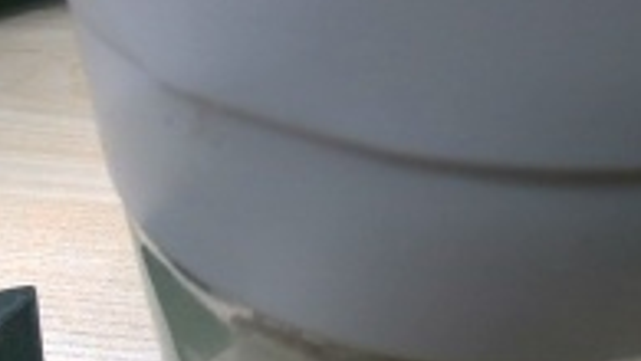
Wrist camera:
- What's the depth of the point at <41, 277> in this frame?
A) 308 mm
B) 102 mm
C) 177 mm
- C
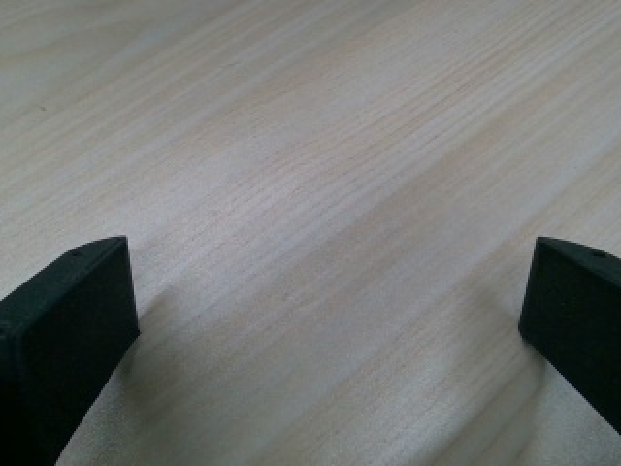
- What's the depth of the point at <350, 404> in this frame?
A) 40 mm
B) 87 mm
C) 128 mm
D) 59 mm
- C
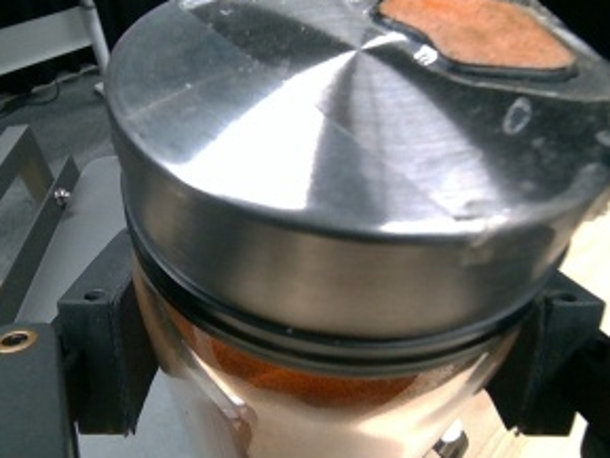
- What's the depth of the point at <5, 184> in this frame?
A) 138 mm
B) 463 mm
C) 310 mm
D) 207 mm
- D
